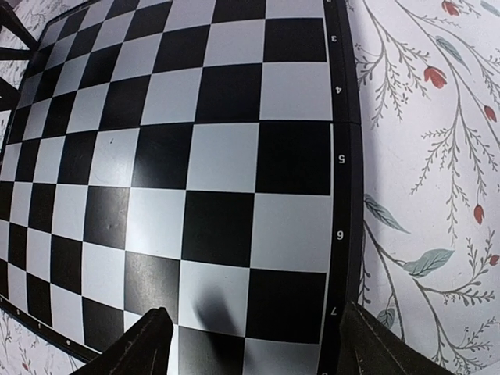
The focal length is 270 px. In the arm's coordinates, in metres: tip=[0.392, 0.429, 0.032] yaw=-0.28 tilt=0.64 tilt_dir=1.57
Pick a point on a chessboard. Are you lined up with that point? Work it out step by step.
Chessboard: pixel (181, 175)
Where the gripper would land if lowered straight down: (259, 315)
Offset right in the image ≈ -0.034 m
Offset up in the image ≈ 0.061 m
Image right, in the arm's axes = (cos(yaw), sin(yaw)) = (cos(-0.28), sin(-0.28)) = (0.961, -0.276)
Image up, in the arm's axes = (-sin(yaw), cos(yaw)) = (0.276, 0.961)
Move = offset right × image right + offset up × image up = -0.034 × (0.961, -0.276) + 0.061 × (0.276, 0.961) = (-0.016, 0.068) m
Goal = tip + move = (0.392, 0.429) + (-0.016, 0.068) = (0.376, 0.497) m
Distance to move = √((-0.016)² + 0.068²) = 0.070 m
Lined up (within 0.02 m)? 0.070 ≥ 0.02, so no
